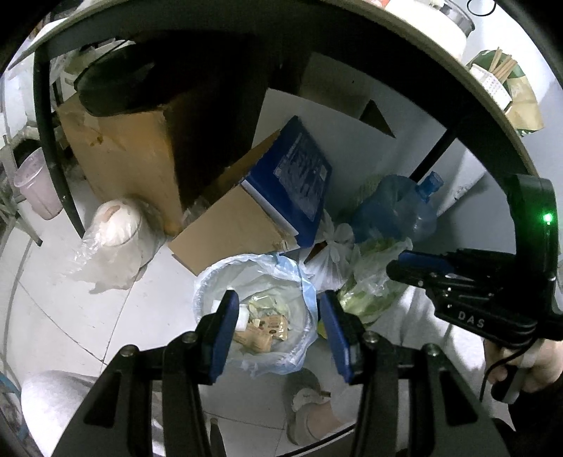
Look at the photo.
- Looking at this photo, would you say pixel x=173, y=189 is nearer to the camera than the small floor bin located at x=208, y=278? Answer yes or no.
- no
- Say which is more distant from the camera: pixel x=260, y=197 or pixel x=219, y=249.
- pixel x=219, y=249
- Tell me how far into the scene pixel x=95, y=260 sits, measured from the camera.
- 40.4 centimeters
- How far away from the viewer does pixel x=140, y=296 sit?
- 56.4 centimeters
- How far into the scene is pixel x=241, y=130, counting from the camera?
- 66.9 centimeters
